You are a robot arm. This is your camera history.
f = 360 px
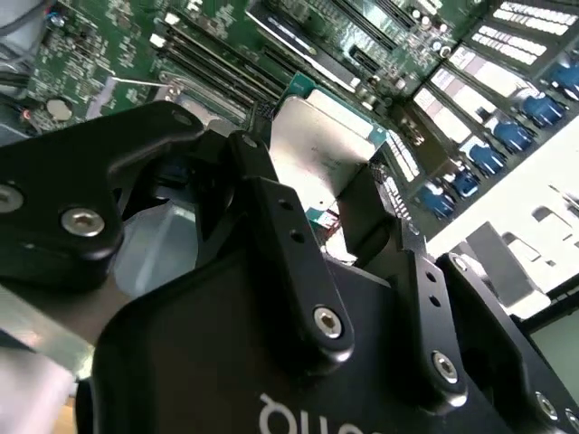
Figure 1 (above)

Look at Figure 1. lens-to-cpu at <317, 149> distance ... 5.9 inches
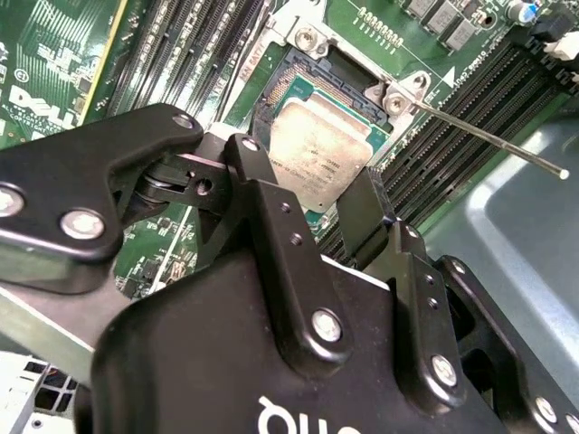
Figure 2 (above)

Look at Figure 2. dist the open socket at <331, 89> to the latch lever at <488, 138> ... 2.5 inches
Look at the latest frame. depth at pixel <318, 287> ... 2.9 inches
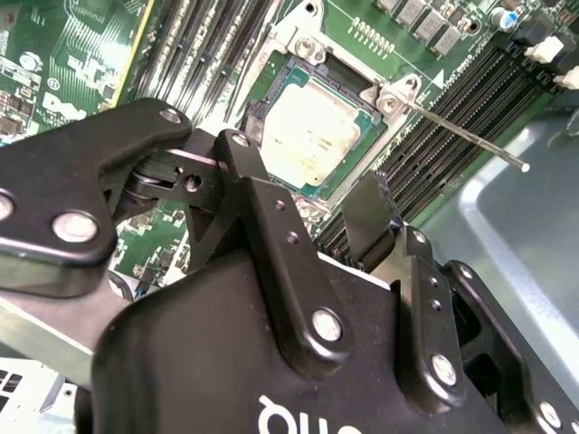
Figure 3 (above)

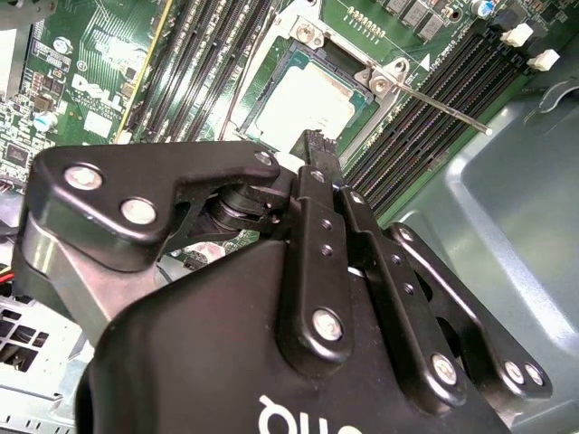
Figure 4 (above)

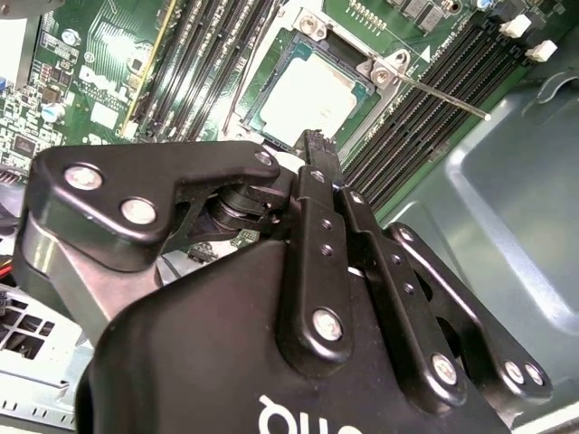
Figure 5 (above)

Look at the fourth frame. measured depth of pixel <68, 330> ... 9.8 inches
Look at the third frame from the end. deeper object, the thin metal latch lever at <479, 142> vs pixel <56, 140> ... the thin metal latch lever at <479, 142>
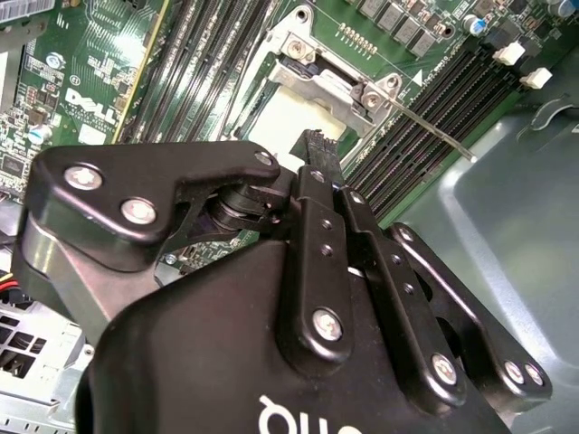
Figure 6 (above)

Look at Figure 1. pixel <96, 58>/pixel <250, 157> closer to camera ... pixel <250, 157>
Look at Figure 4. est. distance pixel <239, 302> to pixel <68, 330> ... 9.4 inches
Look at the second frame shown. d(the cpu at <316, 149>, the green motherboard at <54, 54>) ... 4.3 inches
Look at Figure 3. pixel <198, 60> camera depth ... 6.1 inches
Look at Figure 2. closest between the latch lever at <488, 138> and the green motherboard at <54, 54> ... the latch lever
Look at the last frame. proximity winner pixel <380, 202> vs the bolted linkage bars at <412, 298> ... the bolted linkage bars at <412, 298>
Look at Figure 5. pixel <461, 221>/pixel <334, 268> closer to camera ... pixel <334, 268>
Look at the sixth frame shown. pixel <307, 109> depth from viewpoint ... 7.4 inches
